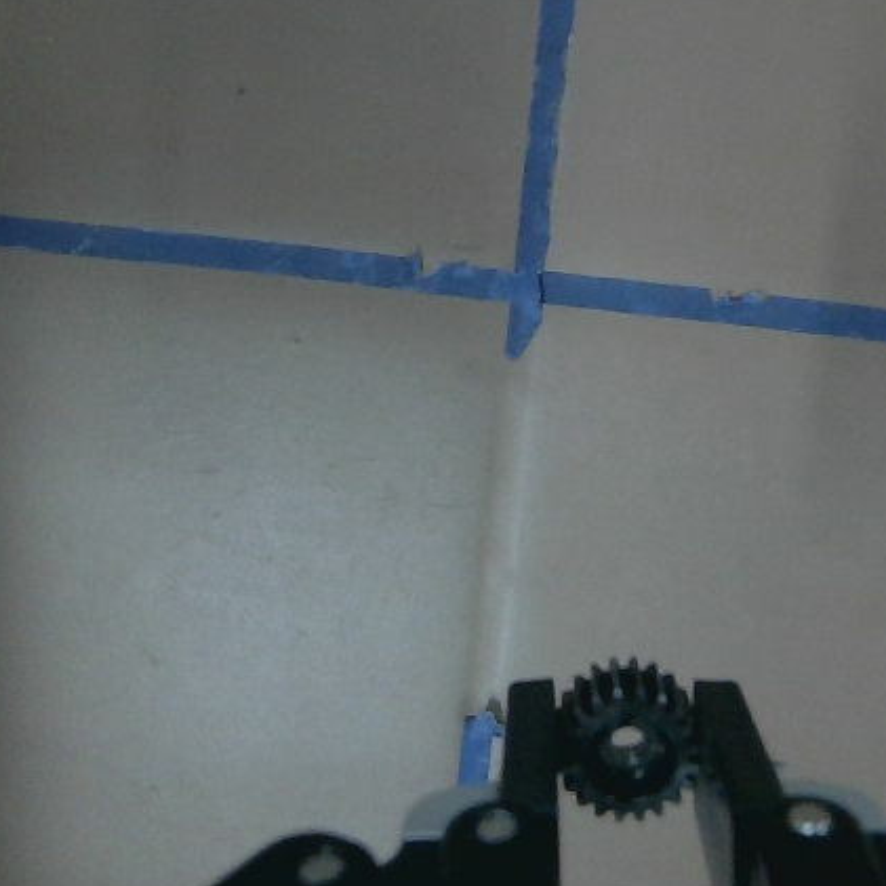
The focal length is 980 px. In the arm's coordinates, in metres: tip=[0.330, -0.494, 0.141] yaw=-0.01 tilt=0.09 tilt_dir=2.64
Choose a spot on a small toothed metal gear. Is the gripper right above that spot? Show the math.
Small toothed metal gear: pixel (628, 716)
Going straight down, the gripper lands at: (623, 743)
Gap right in the image ~ 0.001 m
Gap up in the image ~ 0.005 m
Image right, in the arm's axes = (cos(yaw), sin(yaw)) = (cos(-0.01), sin(-0.01)) = (1.000, -0.010)
Image up, in the arm's axes = (-sin(yaw), cos(yaw)) = (0.010, 1.000)
Move = gap right * image right + gap up * image up = 0.001 * (1.000, -0.010) + 0.005 * (0.010, 1.000) = (0.001, 0.005) m
New position = tip + move = (0.330, -0.494) + (0.001, 0.005) = (0.331, -0.489) m
Length of the move = sqrt(0.001**2 + 0.005**2) = 0.005 m
Lined up (within 0.02 m)? 0.005 < 0.02, so yes
